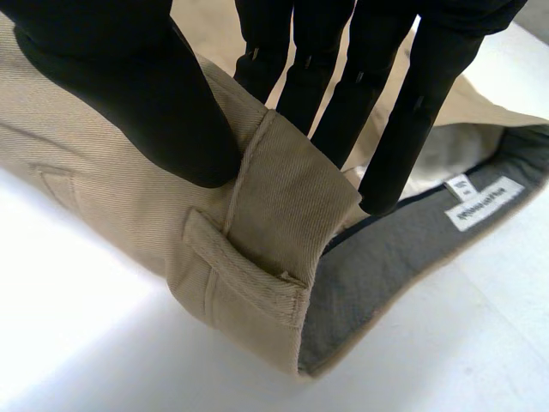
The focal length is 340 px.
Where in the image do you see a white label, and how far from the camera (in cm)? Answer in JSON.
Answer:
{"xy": [485, 202], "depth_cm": 25.6}

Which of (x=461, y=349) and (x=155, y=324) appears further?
(x=461, y=349)

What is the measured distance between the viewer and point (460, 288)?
0.666 feet

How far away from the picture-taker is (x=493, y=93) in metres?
0.37

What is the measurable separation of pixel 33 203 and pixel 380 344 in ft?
0.62

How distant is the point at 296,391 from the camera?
15.3 cm

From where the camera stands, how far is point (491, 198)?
0.26m

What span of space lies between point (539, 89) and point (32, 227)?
524mm

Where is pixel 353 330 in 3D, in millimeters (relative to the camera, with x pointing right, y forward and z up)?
(42, 174, -65)

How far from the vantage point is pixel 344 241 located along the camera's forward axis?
200mm

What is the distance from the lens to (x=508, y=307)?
205 mm

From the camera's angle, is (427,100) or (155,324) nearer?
(427,100)

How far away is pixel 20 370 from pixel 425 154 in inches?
10.97

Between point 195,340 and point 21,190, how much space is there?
0.12 m

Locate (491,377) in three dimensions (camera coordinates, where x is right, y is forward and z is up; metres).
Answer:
(0.117, 0.178, -0.092)

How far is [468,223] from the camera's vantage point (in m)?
0.24

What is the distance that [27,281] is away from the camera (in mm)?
150

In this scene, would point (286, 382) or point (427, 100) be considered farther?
point (286, 382)

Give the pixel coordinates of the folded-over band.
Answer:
(275, 215)
